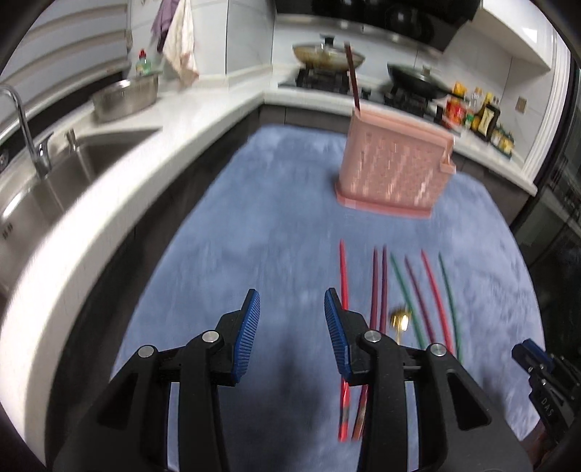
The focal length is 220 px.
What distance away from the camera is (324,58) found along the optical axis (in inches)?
25.62

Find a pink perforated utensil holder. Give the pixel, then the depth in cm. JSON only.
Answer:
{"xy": [394, 168], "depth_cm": 28.6}

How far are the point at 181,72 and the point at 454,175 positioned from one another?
0.943 metres

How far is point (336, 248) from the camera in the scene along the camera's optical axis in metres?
0.289

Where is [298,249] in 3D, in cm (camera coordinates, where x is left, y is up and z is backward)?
(-0.9, -1.8, -28.3)

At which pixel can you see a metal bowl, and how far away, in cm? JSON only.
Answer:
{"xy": [124, 96], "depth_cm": 41.7}

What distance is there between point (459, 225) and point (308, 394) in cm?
39.8

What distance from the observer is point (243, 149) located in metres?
0.446

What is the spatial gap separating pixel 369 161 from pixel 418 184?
9.3 cm

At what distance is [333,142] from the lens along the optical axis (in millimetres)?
499

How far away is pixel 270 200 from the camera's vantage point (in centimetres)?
34.2

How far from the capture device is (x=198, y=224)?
0.298 m

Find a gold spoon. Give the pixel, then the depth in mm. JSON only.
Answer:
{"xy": [400, 321], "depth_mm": 214}

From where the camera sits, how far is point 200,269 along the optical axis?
0.254 m

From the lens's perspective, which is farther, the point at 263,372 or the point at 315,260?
the point at 315,260

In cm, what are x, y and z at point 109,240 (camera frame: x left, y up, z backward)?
(22.4, -0.7, -20.9)

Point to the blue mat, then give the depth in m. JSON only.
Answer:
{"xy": [255, 224], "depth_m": 0.306}

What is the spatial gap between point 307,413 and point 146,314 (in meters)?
0.203

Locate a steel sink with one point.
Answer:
(55, 177)

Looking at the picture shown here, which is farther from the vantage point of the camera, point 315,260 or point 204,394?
point 315,260

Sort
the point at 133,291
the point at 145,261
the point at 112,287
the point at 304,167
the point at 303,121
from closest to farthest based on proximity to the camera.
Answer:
the point at 112,287, the point at 133,291, the point at 145,261, the point at 304,167, the point at 303,121

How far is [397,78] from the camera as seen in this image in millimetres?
709
